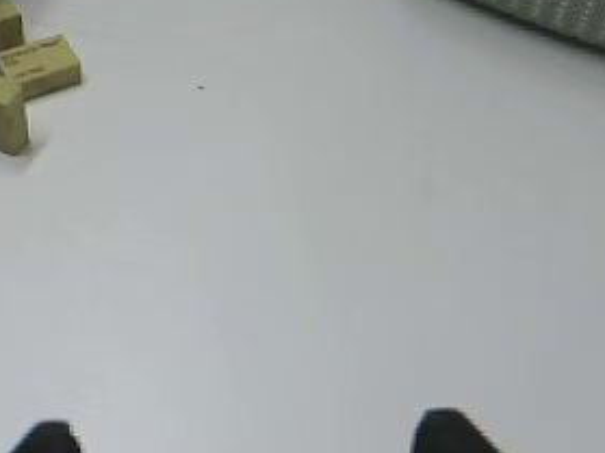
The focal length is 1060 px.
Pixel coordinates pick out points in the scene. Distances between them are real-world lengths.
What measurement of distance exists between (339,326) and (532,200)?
0.103 meters

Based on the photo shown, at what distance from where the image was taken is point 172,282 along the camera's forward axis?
395mm

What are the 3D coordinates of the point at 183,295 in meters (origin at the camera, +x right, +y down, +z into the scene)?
(-0.044, 0.026, 0.392)

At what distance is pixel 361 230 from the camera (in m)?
0.418

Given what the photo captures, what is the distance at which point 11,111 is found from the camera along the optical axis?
1.345ft

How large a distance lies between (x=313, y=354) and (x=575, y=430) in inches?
3.74

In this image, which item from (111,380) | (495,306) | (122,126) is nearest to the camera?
(111,380)

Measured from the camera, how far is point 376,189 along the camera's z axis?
43.1cm

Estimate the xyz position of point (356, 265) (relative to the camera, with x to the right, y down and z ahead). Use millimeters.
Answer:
(21, 15, 408)

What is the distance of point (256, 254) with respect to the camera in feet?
1.334

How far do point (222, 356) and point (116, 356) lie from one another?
3.8 centimetres

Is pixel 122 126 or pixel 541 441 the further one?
pixel 122 126

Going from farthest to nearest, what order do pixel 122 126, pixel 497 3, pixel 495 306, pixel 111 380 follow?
pixel 497 3 → pixel 122 126 → pixel 495 306 → pixel 111 380

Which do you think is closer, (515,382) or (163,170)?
(515,382)

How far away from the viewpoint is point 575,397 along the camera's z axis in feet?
1.248

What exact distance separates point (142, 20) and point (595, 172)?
208 mm

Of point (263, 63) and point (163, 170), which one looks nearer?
point (163, 170)

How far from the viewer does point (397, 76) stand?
47.2 cm

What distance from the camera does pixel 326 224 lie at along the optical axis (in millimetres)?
418

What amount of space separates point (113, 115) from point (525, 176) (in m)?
0.172

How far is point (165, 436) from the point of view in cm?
35.7

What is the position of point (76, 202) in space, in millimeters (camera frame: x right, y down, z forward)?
(-88, -9, 414)

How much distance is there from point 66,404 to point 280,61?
188mm
